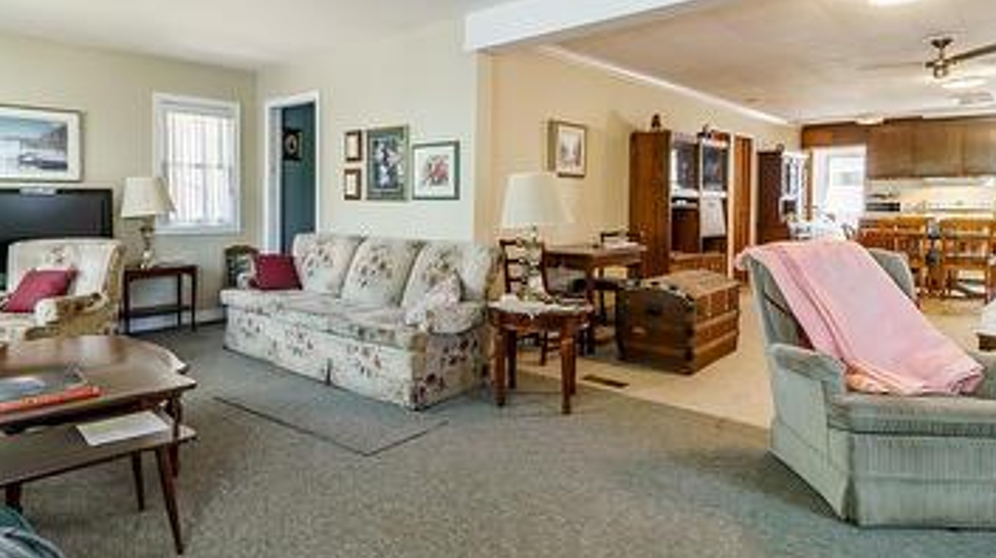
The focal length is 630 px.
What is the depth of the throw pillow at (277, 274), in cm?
517.6
